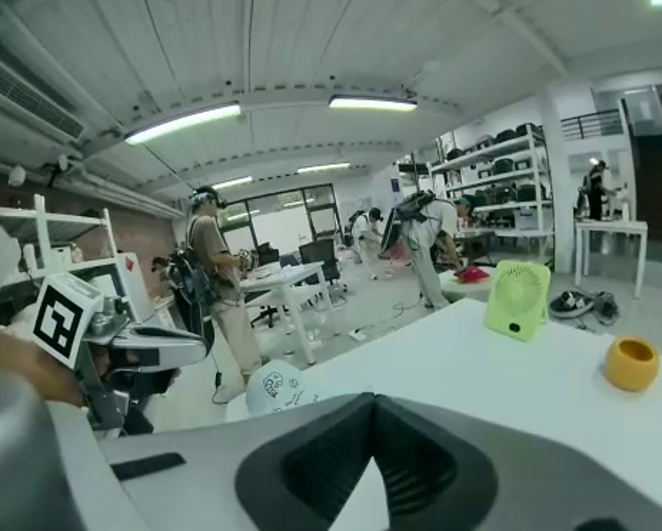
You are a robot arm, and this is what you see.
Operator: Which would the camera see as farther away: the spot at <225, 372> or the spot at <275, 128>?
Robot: spot at <275, 128>
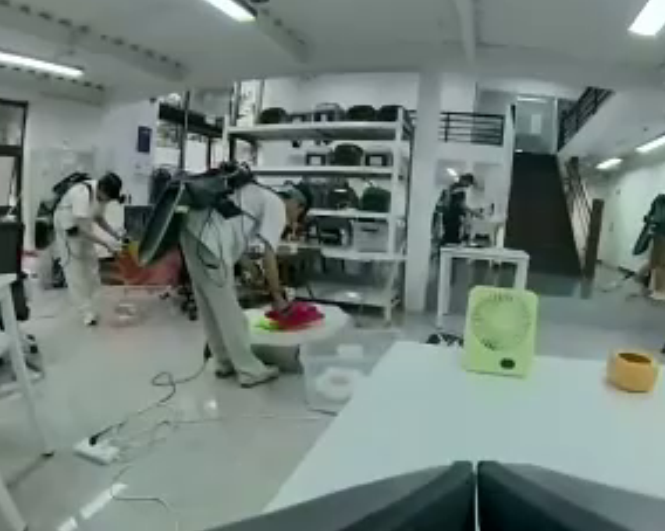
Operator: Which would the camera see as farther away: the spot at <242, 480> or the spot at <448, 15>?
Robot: spot at <448, 15>
